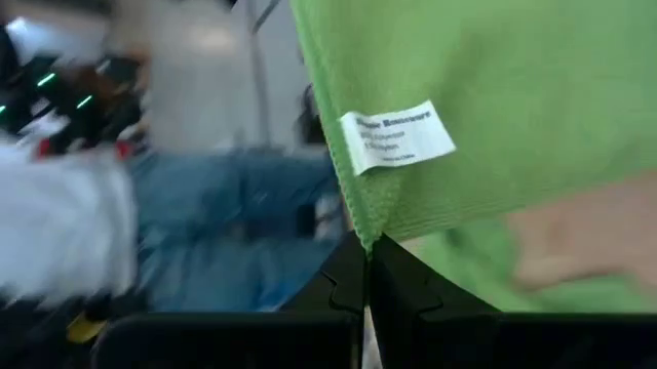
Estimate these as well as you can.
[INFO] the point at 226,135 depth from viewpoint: 2.943 metres
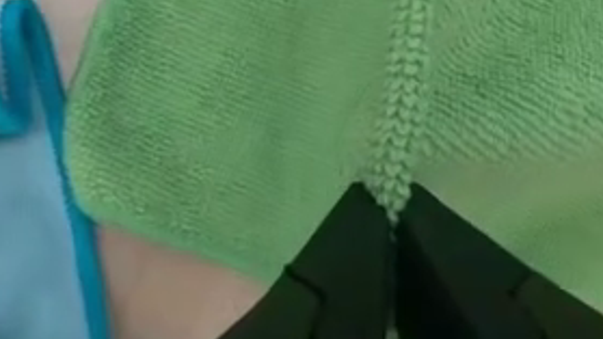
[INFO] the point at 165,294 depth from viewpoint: 0.202 metres
